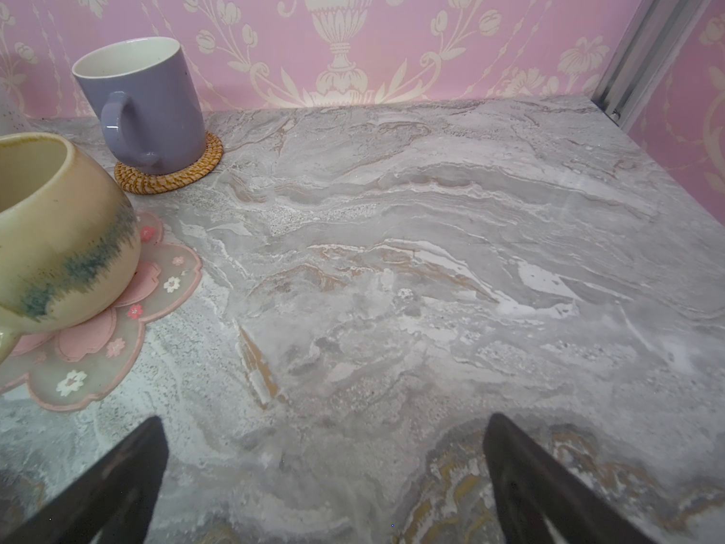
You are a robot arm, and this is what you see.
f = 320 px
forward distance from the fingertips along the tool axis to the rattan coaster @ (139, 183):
24 cm
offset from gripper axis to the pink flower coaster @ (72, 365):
left by 15 cm, down by 6 cm
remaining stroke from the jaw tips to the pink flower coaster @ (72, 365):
8 cm
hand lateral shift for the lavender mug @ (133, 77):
left by 14 cm
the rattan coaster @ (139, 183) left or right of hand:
left
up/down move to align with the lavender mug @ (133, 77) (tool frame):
up by 9 cm
